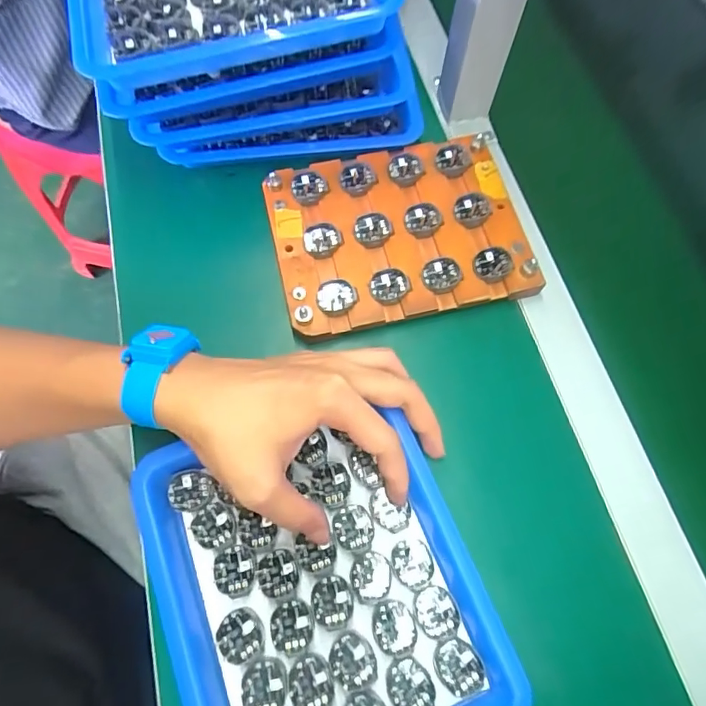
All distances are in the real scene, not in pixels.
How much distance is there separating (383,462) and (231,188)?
291 millimetres

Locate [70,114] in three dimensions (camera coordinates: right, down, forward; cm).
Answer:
(-39.5, -33.3, 67.2)

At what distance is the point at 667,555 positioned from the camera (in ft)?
1.139

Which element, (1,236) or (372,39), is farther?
(1,236)

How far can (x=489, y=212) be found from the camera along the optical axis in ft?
1.215

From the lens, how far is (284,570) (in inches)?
11.32

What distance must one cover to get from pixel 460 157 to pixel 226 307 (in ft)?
1.025

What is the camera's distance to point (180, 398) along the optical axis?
10.18 inches

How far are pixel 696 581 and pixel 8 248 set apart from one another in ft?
5.272

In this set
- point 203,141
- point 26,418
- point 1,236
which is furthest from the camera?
point 1,236

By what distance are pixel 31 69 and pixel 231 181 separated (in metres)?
0.396

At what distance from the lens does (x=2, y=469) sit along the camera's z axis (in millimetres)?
389

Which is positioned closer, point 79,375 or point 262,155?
point 79,375

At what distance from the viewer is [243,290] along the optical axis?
1.787ft

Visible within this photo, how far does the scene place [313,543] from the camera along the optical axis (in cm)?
29.3

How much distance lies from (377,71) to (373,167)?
2.60 inches

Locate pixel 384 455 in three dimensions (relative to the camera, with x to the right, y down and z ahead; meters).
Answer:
(0.018, 0.059, 0.274)

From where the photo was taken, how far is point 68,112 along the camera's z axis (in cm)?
66.9

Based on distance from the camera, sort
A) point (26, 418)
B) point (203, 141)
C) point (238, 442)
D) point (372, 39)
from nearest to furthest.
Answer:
point (238, 442)
point (26, 418)
point (372, 39)
point (203, 141)

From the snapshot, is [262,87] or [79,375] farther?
[262,87]

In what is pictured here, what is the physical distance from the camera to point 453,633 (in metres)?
0.275

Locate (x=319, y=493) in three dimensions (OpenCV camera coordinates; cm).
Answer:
(-2.1, 8.8, 30.2)

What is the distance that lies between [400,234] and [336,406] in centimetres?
16.8
